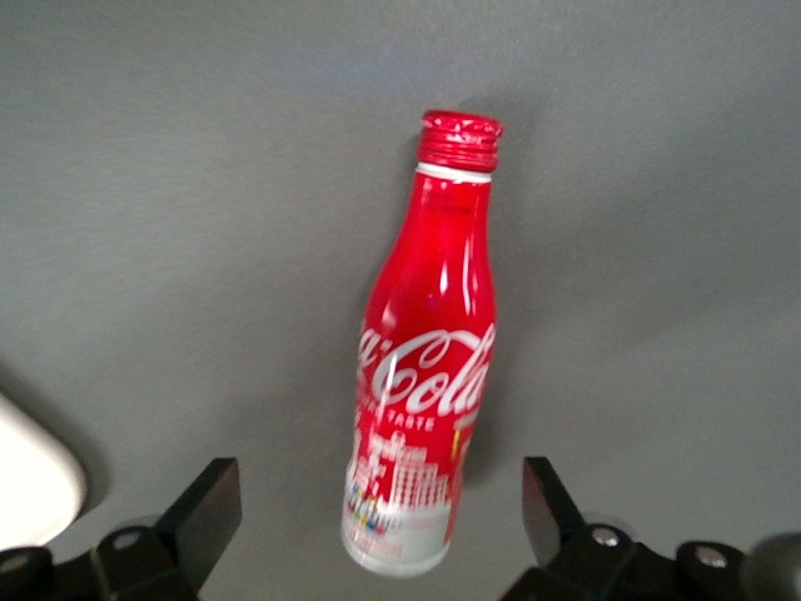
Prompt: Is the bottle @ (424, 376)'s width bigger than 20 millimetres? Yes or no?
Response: yes

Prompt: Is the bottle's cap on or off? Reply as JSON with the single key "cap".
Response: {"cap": "on"}

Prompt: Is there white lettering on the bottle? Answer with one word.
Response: Yes

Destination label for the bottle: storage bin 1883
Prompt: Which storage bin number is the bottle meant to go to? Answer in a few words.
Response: Storage bin 1883

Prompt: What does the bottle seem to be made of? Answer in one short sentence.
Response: It seems to be made of metal, probably aluminium.

